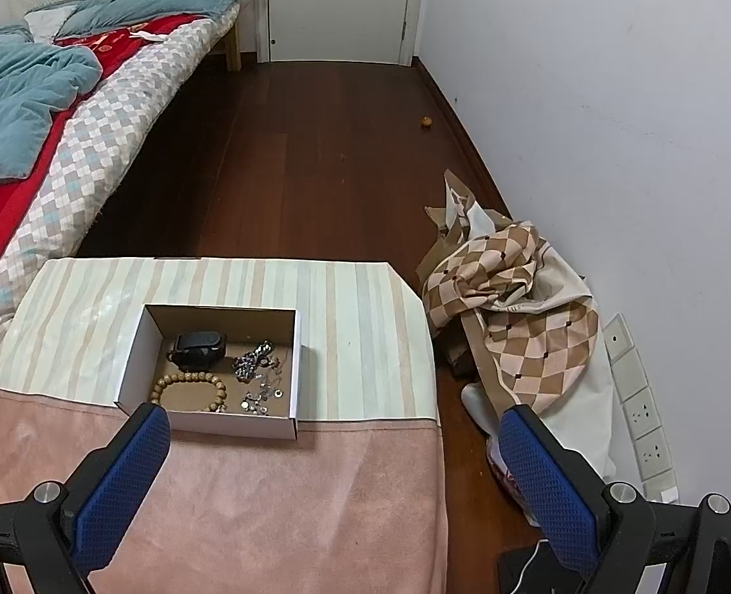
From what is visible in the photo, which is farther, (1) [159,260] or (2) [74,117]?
(2) [74,117]

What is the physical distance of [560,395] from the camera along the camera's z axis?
67.2cm

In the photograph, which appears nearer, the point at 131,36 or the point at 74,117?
the point at 74,117

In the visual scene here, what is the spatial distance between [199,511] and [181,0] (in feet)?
5.933

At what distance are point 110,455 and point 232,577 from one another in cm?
31.9

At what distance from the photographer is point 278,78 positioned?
1.826 metres

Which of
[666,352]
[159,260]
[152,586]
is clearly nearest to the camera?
[152,586]

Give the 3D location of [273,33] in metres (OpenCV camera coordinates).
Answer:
(-0.488, -1.481, 1.833)

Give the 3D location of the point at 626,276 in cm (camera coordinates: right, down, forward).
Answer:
(53.7, -4.0, 68.5)

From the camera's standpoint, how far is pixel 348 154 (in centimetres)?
143.0

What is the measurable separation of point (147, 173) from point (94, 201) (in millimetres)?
784

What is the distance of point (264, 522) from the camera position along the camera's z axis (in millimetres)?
326

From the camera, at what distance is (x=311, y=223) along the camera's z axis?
1.185 meters

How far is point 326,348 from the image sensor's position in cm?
45.0

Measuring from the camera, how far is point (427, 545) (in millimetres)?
332

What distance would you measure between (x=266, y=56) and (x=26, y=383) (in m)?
2.197

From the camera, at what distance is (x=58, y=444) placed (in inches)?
12.77

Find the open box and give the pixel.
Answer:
(131, 365)
